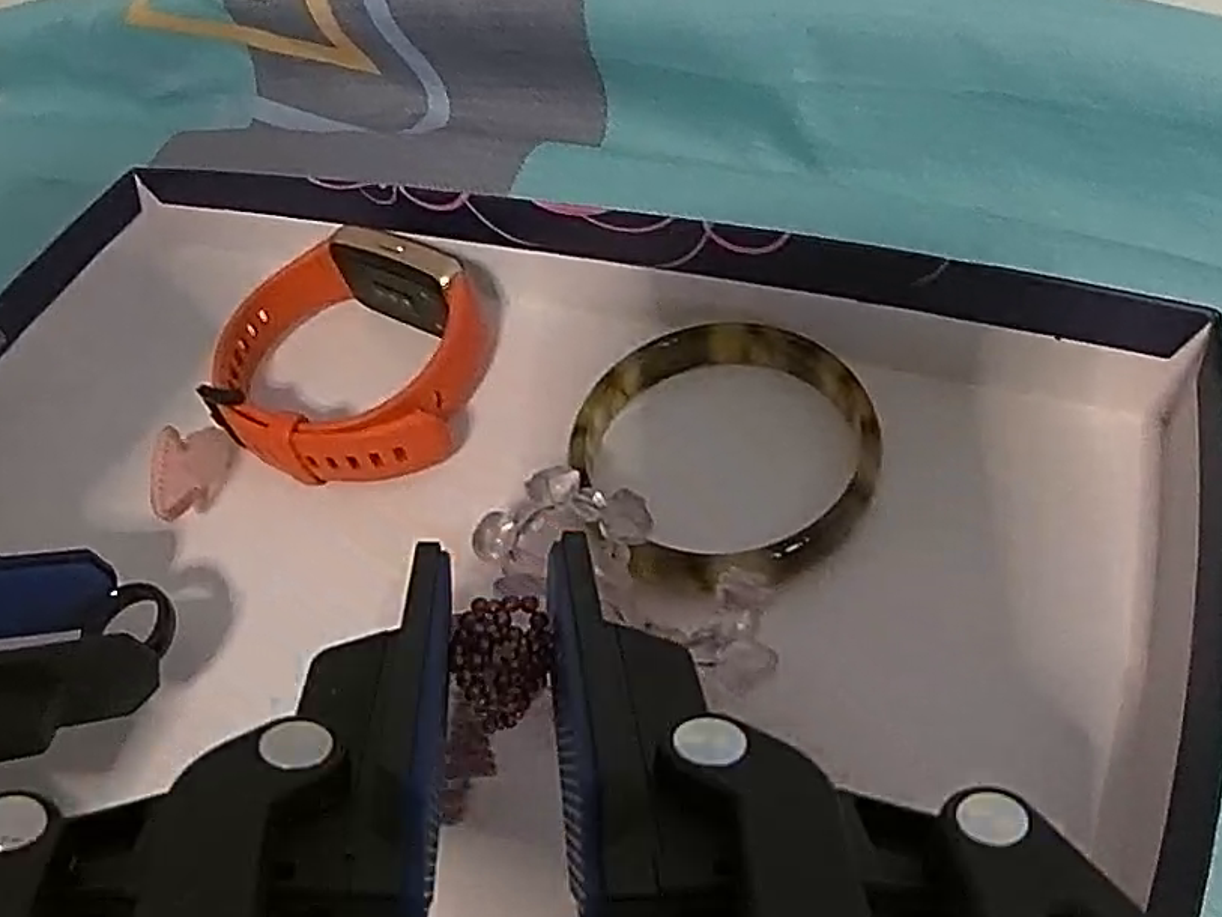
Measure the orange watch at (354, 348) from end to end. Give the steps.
Physical size ~ 6.1 cm
Endpoints: (301, 479), (399, 237)
Size in pixels = sqrt((399 - 301)**2 + (479 - 237)**2) = 261 px
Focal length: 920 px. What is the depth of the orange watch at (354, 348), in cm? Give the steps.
Depth = focal length * physical size / size in pixels = 920 * 6.1 / 261 = 21.5 cm
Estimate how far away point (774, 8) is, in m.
0.24
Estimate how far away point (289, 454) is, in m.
0.20
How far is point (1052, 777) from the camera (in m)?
0.12
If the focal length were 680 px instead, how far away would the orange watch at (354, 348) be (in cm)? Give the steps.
Depth = focal length * physical size / size in pixels = 680 * 6.1 / 261 = 15.9 cm
